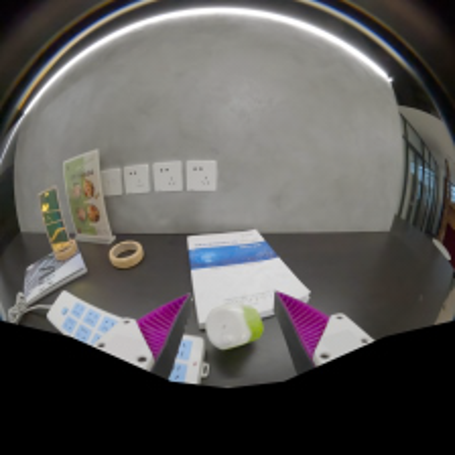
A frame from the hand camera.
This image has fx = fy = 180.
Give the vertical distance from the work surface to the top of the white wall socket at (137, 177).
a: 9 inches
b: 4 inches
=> a
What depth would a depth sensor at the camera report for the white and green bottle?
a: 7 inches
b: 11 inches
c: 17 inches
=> a
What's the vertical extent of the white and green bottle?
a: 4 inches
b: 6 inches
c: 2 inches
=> a
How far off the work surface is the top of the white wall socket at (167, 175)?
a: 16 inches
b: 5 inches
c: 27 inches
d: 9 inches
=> d
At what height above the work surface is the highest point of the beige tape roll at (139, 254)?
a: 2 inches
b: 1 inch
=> b
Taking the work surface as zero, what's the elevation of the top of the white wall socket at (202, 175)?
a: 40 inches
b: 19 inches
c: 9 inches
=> c
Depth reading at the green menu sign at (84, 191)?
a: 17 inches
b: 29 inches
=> a
